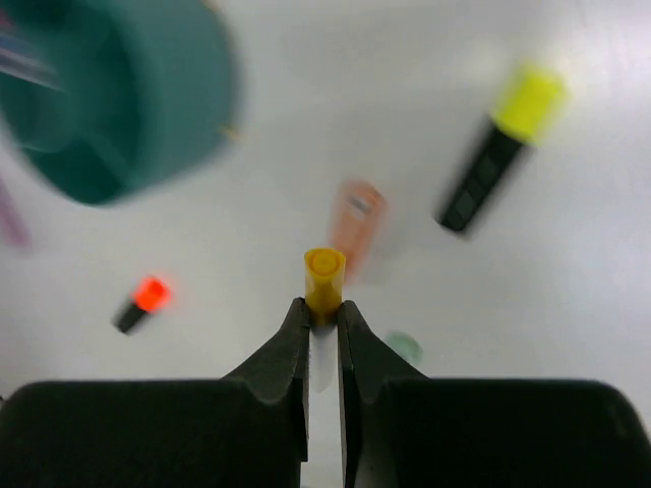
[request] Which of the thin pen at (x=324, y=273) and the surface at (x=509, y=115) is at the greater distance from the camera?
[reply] The surface at (x=509, y=115), by depth.
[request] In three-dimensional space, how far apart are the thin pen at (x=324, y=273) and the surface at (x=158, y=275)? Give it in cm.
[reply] ~34.2 centimetres
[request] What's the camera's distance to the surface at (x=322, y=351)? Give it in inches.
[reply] I'd estimate 5.7 inches.
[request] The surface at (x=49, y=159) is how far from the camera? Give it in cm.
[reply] I'd estimate 28.1 centimetres.
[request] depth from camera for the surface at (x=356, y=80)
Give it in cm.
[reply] I'd say 25.8 centimetres.
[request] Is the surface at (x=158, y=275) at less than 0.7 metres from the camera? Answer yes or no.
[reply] Yes
